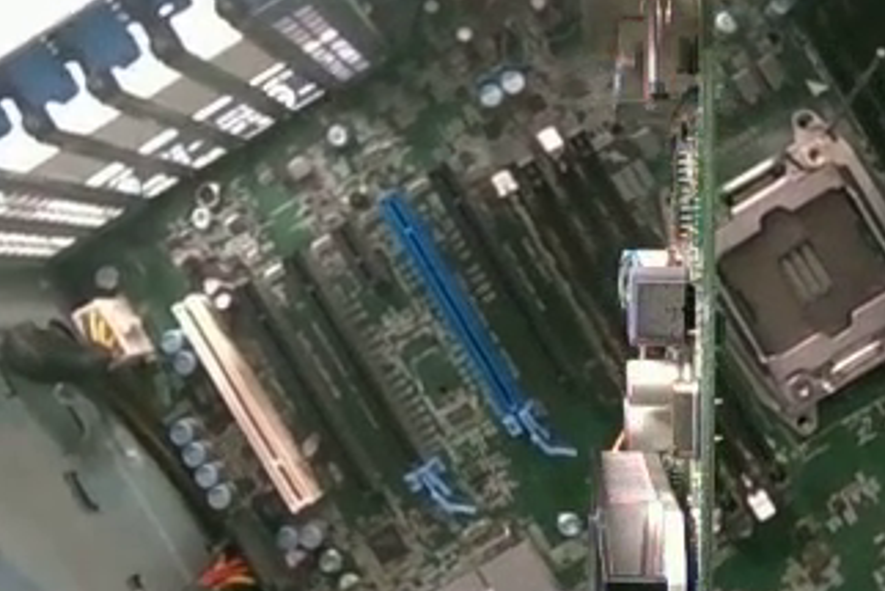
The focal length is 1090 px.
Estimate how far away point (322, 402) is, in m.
0.388
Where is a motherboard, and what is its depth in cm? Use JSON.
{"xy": [369, 314], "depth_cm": 39.6}
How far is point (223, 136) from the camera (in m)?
0.370
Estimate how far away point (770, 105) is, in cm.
39.4
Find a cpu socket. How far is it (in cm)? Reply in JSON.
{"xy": [828, 284], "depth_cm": 39.2}
